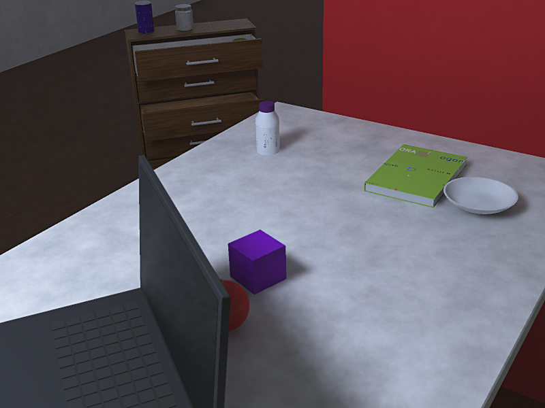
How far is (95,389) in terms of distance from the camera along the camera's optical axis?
764 millimetres

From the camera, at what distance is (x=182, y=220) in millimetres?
705

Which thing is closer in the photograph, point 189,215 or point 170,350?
point 170,350

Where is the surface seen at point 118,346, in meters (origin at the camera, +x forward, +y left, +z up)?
(0.828, 0.189, -0.175)

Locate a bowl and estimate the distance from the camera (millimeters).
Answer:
[480,194], 1161 millimeters

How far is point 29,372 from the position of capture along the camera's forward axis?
0.79 m

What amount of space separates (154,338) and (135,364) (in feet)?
0.17

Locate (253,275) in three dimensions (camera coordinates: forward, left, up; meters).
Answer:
(0.918, 0.026, -0.097)

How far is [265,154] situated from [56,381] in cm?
67.4

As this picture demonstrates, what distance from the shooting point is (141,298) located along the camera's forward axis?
91.5 centimetres

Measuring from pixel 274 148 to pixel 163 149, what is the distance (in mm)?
1654

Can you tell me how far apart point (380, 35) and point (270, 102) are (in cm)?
46.8

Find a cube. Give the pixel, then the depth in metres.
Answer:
(257, 261), 0.913 metres

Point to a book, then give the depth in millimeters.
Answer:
(415, 175), 1204 millimeters

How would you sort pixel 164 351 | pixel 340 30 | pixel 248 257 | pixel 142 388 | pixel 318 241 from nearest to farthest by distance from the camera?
pixel 142 388
pixel 164 351
pixel 248 257
pixel 318 241
pixel 340 30

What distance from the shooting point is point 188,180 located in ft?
4.09

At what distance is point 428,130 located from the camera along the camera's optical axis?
1668 millimetres

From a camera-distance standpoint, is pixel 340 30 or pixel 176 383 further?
pixel 340 30

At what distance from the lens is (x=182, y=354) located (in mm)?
746

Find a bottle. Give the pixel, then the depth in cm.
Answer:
(267, 129), 130.7 cm

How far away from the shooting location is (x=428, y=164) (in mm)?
1239
